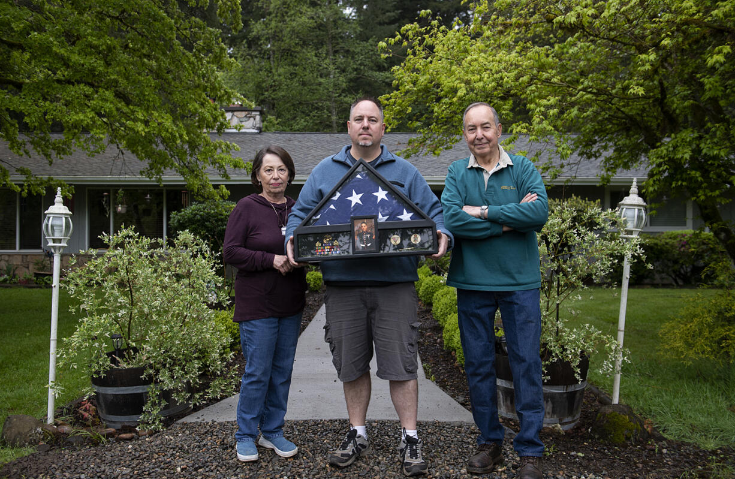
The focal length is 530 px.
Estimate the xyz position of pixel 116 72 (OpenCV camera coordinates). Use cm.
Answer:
(-349, -232, 741)

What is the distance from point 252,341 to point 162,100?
6.91 metres

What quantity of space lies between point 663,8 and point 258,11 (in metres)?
28.0

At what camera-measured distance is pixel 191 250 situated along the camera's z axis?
4.55m

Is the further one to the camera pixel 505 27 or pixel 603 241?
pixel 505 27

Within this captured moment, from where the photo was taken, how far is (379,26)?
2794 cm

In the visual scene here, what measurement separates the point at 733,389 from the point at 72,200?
1454 cm

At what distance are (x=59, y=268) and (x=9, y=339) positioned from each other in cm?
428

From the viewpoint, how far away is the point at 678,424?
147 inches

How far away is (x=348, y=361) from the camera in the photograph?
2990mm

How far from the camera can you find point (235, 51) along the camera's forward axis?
2923 cm

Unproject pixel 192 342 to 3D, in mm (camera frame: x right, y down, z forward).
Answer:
(-1281, 751, 3908)

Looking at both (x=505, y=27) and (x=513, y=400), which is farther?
(x=505, y=27)

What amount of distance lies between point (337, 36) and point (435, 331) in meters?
24.2

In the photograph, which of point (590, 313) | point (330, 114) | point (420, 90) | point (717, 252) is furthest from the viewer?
point (330, 114)

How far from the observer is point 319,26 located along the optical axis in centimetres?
2848

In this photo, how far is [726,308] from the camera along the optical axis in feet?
14.6

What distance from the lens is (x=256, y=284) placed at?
123 inches

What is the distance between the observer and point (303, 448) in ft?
10.8

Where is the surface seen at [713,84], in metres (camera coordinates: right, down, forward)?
(3.00, -1.34, 4.61)

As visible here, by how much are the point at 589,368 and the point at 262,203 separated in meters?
4.01

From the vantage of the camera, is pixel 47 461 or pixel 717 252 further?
pixel 717 252

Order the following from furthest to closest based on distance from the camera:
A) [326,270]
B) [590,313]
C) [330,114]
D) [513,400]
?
[330,114] → [590,313] → [513,400] → [326,270]
